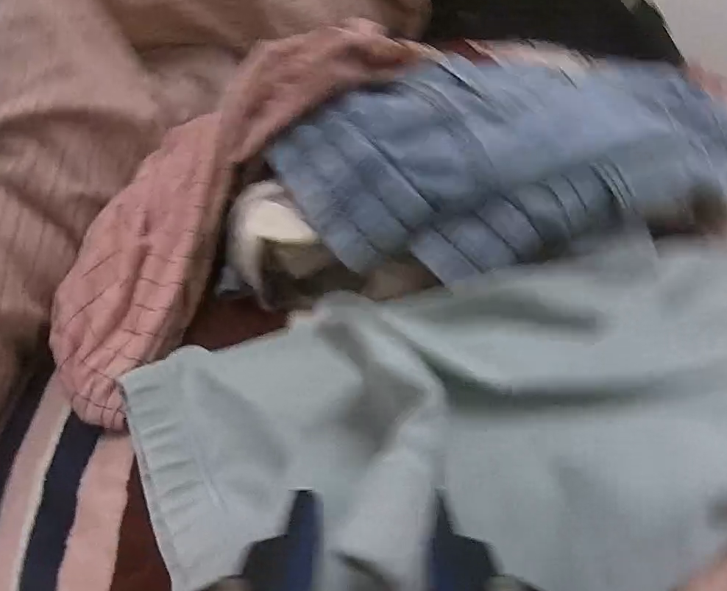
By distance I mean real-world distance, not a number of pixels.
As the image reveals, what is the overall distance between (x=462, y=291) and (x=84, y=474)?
0.212m

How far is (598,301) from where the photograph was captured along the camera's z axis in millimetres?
195

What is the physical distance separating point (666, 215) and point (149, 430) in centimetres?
29.7

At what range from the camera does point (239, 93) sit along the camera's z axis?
27.8 centimetres

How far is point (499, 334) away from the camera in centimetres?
19.6

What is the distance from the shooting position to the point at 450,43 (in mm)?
798

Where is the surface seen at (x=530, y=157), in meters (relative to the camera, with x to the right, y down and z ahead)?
(0.077, -0.068, 0.196)

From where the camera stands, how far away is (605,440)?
0.462ft

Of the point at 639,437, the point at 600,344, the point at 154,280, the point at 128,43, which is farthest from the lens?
the point at 128,43

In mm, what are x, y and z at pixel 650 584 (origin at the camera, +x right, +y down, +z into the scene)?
(94, 87, 100)

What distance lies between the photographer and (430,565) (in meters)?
0.084

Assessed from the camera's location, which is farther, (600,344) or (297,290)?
(297,290)

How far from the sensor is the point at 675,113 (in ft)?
1.106

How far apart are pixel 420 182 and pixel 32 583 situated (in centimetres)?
27.2

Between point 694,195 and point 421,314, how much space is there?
0.603 ft

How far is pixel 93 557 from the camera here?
0.493ft

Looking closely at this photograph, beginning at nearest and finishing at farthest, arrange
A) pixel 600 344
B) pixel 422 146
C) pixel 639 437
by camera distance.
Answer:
1. pixel 639 437
2. pixel 600 344
3. pixel 422 146

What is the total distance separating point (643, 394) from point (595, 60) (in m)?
0.798

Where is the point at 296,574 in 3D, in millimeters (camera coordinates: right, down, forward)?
(-14, 54, 76)

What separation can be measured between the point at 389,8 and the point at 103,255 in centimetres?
70.5

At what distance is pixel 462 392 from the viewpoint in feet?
0.558

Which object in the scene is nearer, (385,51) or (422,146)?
(422,146)

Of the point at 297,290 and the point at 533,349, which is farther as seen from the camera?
the point at 297,290
